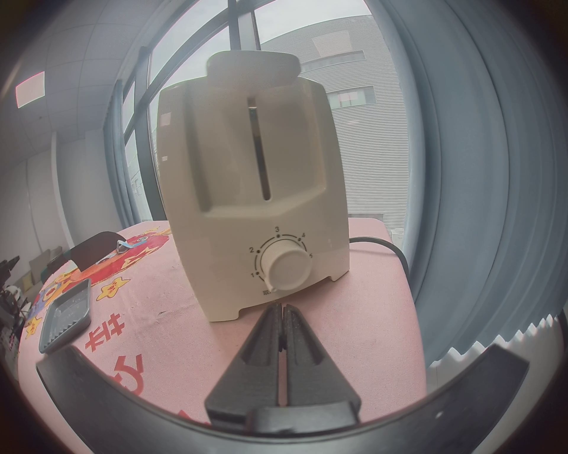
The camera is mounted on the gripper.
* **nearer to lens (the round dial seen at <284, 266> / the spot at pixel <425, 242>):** The round dial seen at <284, 266>
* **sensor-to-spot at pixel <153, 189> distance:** 1.273 metres
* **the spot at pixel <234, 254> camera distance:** 0.084 metres
